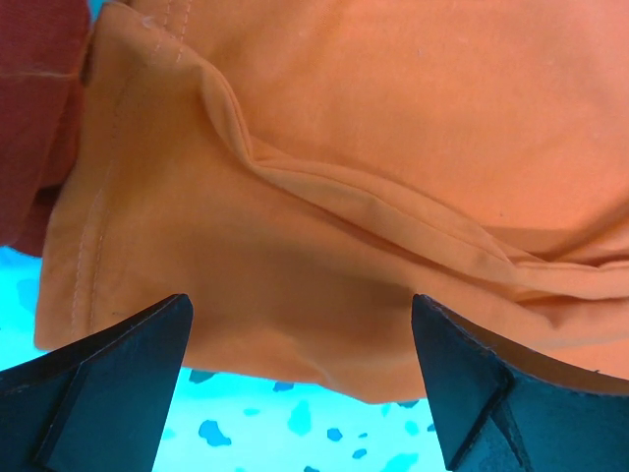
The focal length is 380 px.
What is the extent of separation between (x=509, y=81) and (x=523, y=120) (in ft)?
0.06

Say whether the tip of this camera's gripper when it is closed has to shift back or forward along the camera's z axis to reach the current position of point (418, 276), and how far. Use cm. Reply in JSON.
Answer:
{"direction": "forward", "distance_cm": 2.0}

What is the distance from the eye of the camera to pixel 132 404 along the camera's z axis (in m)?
0.10

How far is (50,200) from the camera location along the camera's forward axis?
0.449 feet

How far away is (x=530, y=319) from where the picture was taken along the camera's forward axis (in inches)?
7.14

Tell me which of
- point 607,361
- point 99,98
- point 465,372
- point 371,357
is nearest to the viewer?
point 465,372

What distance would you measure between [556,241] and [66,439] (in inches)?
7.88

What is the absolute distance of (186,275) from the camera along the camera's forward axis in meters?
0.16

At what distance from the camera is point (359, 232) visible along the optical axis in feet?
0.53

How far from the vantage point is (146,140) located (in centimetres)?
14.0

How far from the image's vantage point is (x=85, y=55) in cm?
12.1

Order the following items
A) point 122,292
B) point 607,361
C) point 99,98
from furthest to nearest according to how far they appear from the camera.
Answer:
point 607,361
point 122,292
point 99,98

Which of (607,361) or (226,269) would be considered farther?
(607,361)

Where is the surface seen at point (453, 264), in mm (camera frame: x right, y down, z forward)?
(58, 11, 169)

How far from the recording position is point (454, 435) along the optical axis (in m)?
0.10

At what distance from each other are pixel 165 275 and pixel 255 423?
8.9cm

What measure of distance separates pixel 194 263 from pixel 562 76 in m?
0.17

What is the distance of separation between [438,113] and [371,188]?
4.2cm

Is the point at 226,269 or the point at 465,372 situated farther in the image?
the point at 226,269

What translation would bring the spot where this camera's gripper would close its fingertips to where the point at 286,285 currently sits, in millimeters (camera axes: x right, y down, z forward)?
(-7, -5, 16)

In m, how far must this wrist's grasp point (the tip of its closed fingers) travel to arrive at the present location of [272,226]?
0.03

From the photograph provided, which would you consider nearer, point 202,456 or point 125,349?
point 125,349

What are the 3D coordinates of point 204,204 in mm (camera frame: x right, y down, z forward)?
(-45, -14, 148)

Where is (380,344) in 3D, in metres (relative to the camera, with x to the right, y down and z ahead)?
(0.027, 0.048, 0.174)

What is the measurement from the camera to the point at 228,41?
138 mm

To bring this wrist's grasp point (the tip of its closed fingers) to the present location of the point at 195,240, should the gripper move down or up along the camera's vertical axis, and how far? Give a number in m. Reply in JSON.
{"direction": "up", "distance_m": 0.024}

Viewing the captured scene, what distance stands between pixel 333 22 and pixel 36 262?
14.9cm
